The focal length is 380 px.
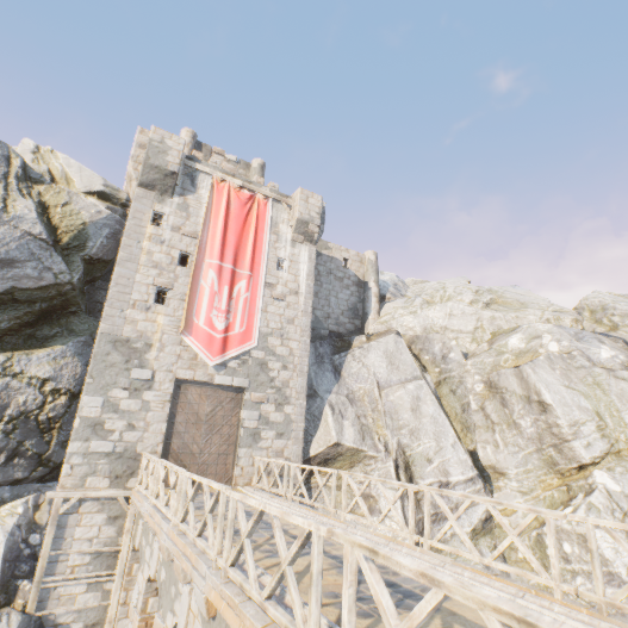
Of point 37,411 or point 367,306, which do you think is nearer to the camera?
point 37,411

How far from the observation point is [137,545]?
11939 millimetres

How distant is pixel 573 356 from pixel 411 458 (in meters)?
9.82

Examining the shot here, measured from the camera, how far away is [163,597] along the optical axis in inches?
345

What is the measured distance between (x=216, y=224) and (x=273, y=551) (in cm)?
1381

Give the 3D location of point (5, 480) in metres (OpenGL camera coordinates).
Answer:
(-10.39, -5.59, -13.22)

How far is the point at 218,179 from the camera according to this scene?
18.2 m

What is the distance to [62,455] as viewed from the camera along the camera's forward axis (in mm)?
14613

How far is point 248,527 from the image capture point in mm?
5326

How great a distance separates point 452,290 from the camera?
2638 cm

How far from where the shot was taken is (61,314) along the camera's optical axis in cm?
1590

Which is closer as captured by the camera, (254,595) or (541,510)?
(254,595)

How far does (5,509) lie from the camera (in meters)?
13.0

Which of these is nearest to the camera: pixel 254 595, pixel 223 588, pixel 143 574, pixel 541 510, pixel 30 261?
pixel 254 595

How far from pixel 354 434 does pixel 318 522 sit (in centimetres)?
1516

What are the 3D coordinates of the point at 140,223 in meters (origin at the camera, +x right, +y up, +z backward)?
(-7.30, 3.83, -15.97)

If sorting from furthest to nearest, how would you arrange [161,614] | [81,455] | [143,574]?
[81,455]
[143,574]
[161,614]

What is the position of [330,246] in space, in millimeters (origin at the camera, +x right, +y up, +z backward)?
(1111, 4544, -25066)

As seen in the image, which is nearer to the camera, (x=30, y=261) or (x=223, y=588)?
(x=223, y=588)

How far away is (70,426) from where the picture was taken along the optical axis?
48.4 ft

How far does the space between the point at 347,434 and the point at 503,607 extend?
658 inches

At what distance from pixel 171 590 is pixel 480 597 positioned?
839cm

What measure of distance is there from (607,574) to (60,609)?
60.1 ft
